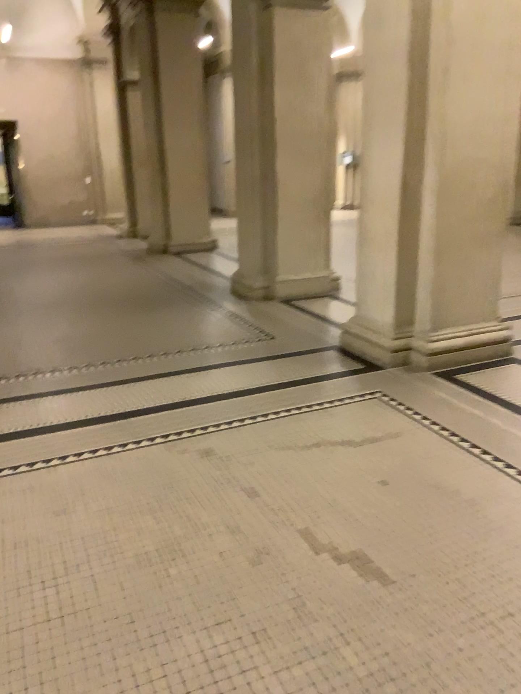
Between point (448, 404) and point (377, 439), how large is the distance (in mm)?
714

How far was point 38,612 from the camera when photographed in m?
2.03

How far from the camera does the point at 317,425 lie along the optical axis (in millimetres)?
3428

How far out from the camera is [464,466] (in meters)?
2.95

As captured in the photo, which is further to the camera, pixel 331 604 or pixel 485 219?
pixel 485 219

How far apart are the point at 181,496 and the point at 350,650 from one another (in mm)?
1124

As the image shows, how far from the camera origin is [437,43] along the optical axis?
3783 millimetres

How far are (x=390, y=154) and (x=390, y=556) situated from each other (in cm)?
292

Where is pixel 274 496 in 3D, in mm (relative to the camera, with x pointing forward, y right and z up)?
(2709, 69, -733)

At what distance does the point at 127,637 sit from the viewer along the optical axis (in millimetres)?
1911

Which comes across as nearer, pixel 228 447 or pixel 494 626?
pixel 494 626

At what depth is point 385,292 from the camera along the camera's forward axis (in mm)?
4477

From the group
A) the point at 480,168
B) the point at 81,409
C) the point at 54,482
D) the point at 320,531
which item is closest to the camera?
the point at 320,531

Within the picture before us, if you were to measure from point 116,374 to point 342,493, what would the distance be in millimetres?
2210

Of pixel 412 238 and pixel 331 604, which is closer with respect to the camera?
pixel 331 604

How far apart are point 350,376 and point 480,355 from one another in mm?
1063

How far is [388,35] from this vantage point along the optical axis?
4035 mm

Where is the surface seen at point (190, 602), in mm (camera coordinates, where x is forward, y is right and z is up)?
(2062, -247, -934)

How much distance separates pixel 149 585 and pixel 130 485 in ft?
2.42

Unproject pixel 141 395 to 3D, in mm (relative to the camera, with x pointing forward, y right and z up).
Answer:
(3914, -798, -381)

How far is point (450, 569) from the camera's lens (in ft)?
7.19

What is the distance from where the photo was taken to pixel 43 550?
236 centimetres

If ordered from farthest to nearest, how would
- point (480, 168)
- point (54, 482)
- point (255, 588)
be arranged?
point (480, 168) > point (54, 482) > point (255, 588)
